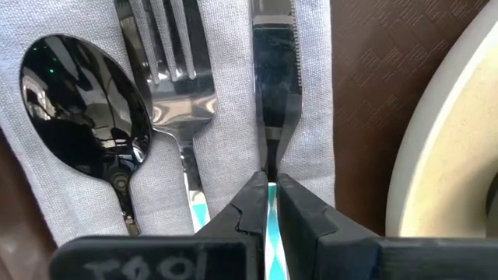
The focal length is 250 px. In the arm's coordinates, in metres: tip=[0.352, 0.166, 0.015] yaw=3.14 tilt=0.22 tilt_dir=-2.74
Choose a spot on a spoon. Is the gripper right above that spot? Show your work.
Spoon: at (83, 102)
Where the gripper would land: (273, 185)
Offset right in the picture ≈ -0.067 m
Offset up in the picture ≈ 0.039 m
Picture right, in the arm's axes = (cos(yaw), sin(yaw)) = (cos(3.14), sin(3.14)) = (-1.000, 0.002)
Picture up, in the arm's axes = (-sin(yaw), cos(yaw)) = (-0.002, -1.000)
Move = offset right × picture right + offset up × picture up = -0.067 × (-1.000, 0.002) + 0.039 × (-0.002, -1.000) = (0.067, -0.039) m
Target = tip + move = (0.352, 0.166) + (0.067, -0.039) = (0.419, 0.127) m
Distance to move = √(0.067² + (-0.039)²) = 0.078 m
Lined up (within 0.02 m)? 0.078 ≥ 0.02, so no
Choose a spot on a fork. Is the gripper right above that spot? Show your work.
Fork: at (161, 23)
Where the gripper would land: (273, 185)
Offset right in the picture ≈ -0.041 m
Offset up in the picture ≈ 0.064 m
Picture right, in the arm's axes = (cos(yaw), sin(yaw)) = (cos(3.14), sin(3.14)) = (-1.000, 0.002)
Picture up, in the arm's axes = (-sin(yaw), cos(yaw)) = (-0.002, -1.000)
Move = offset right × picture right + offset up × picture up = -0.041 × (-1.000, 0.002) + 0.064 × (-0.002, -1.000) = (0.041, -0.064) m
Target = tip + move = (0.352, 0.166) + (0.041, -0.064) = (0.393, 0.102) m
Distance to move = √(0.041² + (-0.064)²) = 0.076 m
Lined up (within 0.02 m)? 0.076 ≥ 0.02, so no
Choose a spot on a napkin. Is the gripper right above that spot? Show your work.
Napkin: at (75, 197)
Where the gripper would land: (273, 185)
Offset right in the picture ≈ -0.079 m
Offset up in the picture ≈ 0.002 m
Picture right, in the arm's axes = (cos(yaw), sin(yaw)) = (cos(3.14), sin(3.14)) = (-1.000, 0.002)
Picture up, in the arm's axes = (-sin(yaw), cos(yaw)) = (-0.002, -1.000)
Move = offset right × picture right + offset up × picture up = -0.079 × (-1.000, 0.002) + 0.002 × (-0.002, -1.000) = (0.079, -0.002) m
Target = tip + move = (0.352, 0.166) + (0.079, -0.002) = (0.431, 0.164) m
Distance to move = √(0.079² + (-0.002)²) = 0.079 m
Lined up (within 0.02 m)? 0.079 ≥ 0.02, so no
